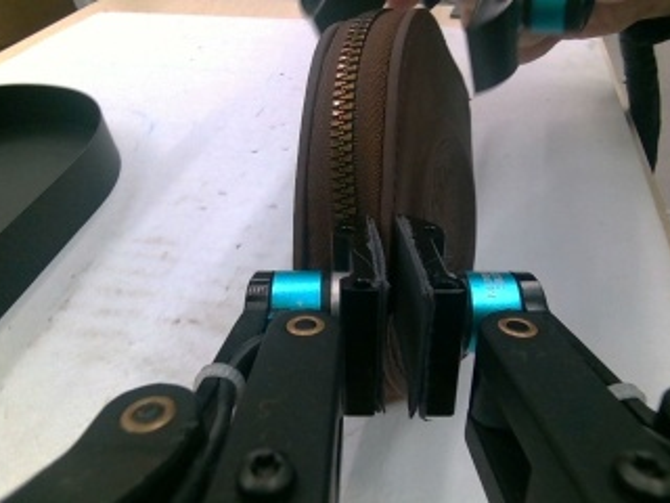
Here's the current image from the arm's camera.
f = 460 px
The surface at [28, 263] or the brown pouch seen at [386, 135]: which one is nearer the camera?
brown pouch seen at [386, 135]
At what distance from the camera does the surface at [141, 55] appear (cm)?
39.8
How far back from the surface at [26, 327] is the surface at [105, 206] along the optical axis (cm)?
5.6
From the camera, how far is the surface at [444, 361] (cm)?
8.3
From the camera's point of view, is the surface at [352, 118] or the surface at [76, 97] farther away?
surface at [76, 97]
